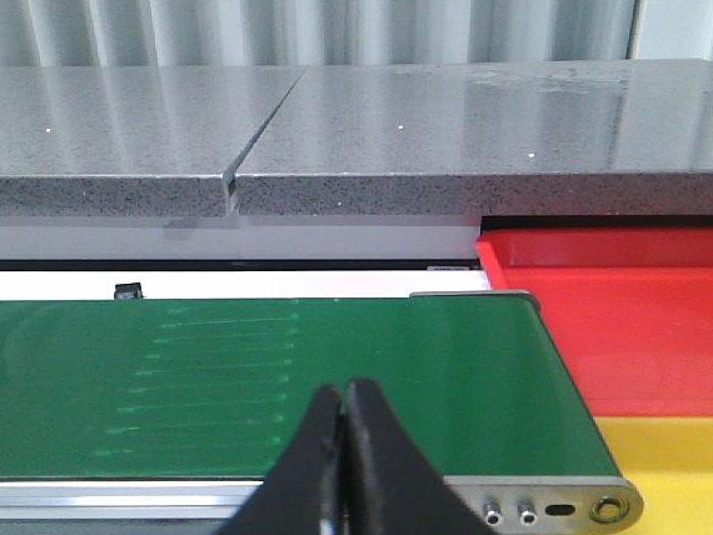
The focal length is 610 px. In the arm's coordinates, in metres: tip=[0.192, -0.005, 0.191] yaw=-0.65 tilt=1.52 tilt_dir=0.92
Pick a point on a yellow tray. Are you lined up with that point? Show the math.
Yellow tray: pixel (686, 463)
Spot straight below the gripper: below the picture
Offset right in the picture ≈ 0.178 m
Offset up in the picture ≈ 0.169 m
Picture right, in the arm's axes = (cos(yaw), sin(yaw)) = (cos(-0.65), sin(-0.65)) = (0.796, -0.605)
Picture up, in the arm's axes = (-sin(yaw), cos(yaw)) = (0.605, 0.796)
Move = offset right × picture right + offset up × picture up = 0.178 × (0.796, -0.605) + 0.169 × (0.605, 0.796) = (0.244, 0.027) m
Target = tip + move = (0.192, -0.005) + (0.244, 0.027) = (0.436, 0.022) m
Distance to move = √(0.244² + 0.027²) = 0.245 m
Lined up (within 0.02 m)? 0.245 ≥ 0.02, so no
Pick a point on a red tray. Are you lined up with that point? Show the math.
Red tray: pixel (643, 304)
Spot straight below the gripper: below the picture
Offset right in the picture ≈ 0.234 m
Offset up in the picture ≈ 0.348 m
Picture right, in the arm's axes = (cos(yaw), sin(yaw)) = (cos(-0.65), sin(-0.65)) = (0.796, -0.605)
Picture up, in the arm's axes = (-sin(yaw), cos(yaw)) = (0.605, 0.796)
Move = offset right × picture right + offset up × picture up = 0.234 × (0.796, -0.605) + 0.348 × (0.605, 0.796) = (0.397, 0.135) m
Target = tip + move = (0.192, -0.005) + (0.397, 0.135) = (0.589, 0.130) m
Distance to move = √(0.397² + 0.135²) = 0.419 m
Lined up (within 0.02 m)? 0.419 ≥ 0.02, so no
